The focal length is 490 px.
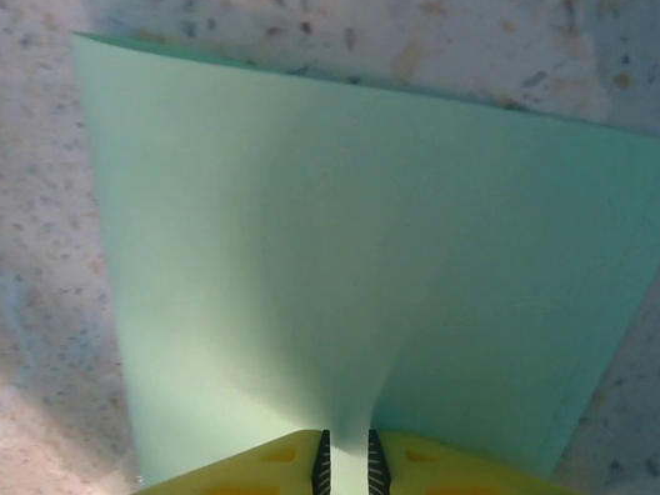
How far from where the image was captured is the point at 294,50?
0.071 meters

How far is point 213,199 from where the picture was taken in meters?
0.087

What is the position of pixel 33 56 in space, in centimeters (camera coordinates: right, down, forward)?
(-6.1, -3.9, 10.3)

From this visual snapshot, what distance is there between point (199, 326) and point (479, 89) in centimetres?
7.2

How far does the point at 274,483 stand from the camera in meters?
0.067

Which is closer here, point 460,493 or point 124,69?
point 460,493

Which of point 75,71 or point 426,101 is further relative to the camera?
point 75,71

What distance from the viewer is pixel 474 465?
7.1 cm

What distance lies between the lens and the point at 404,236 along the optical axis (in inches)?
2.76

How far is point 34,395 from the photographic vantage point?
0.177m

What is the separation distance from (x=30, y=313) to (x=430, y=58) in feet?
0.475

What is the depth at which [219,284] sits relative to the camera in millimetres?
95

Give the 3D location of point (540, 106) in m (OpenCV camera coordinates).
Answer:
(0.025, -0.016, 0.057)

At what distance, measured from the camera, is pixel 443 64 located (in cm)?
6.1

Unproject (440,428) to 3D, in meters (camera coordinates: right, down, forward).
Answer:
(0.019, 0.030, 0.080)

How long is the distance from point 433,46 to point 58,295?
12.3 centimetres

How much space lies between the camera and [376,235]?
72 mm

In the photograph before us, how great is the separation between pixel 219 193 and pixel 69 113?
0.043 metres

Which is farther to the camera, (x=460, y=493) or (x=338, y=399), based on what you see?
(x=338, y=399)

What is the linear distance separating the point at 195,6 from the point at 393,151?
40 mm

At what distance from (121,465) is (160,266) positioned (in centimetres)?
9.7
